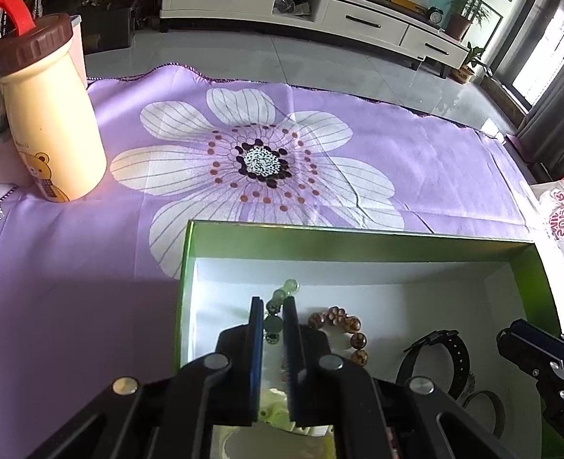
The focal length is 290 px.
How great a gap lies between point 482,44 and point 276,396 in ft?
9.275

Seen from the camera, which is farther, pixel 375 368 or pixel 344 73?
pixel 344 73

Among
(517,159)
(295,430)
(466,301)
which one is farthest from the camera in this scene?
(517,159)

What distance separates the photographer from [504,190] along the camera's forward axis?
353 mm

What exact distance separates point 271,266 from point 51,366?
0.525 feet

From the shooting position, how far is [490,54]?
1.758 meters

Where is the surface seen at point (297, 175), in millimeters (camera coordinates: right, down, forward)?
(13, -48, 258)

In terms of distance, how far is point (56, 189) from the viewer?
0.579 feet

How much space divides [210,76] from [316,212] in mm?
1106

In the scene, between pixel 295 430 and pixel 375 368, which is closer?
pixel 295 430

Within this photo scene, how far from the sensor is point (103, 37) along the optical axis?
39.93 inches

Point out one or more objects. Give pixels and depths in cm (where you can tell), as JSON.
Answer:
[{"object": "green box", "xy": [424, 240], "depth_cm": 16.0}, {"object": "pale green bead bracelet", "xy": [278, 298]}, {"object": "purple flower cloth", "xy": [319, 157], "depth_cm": 27.9}, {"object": "brown lid", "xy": [31, 47]}]

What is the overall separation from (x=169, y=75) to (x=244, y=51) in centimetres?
120.3

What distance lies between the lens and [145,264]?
184 millimetres

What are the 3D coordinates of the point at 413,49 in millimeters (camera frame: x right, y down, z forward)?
(879, -1183, 1530)

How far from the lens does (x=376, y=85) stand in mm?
1378

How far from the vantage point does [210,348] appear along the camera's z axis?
0.534 ft

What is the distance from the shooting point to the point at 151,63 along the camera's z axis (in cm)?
107.9
